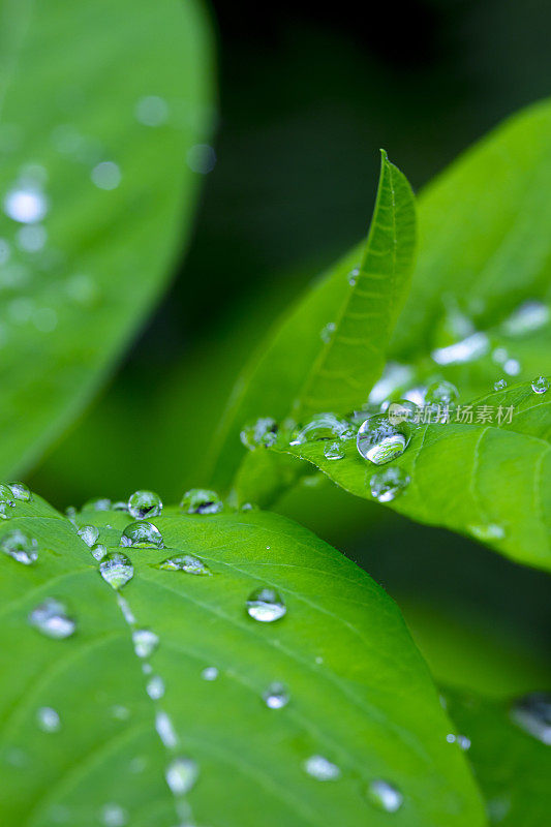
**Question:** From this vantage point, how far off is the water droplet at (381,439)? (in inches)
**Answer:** 3.4

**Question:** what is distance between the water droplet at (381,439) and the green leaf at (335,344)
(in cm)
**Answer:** 1.0

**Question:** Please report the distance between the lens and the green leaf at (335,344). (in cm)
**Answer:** 9.3

